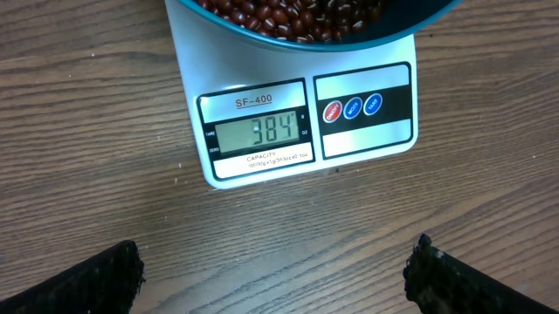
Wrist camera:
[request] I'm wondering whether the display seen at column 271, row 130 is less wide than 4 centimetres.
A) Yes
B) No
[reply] A
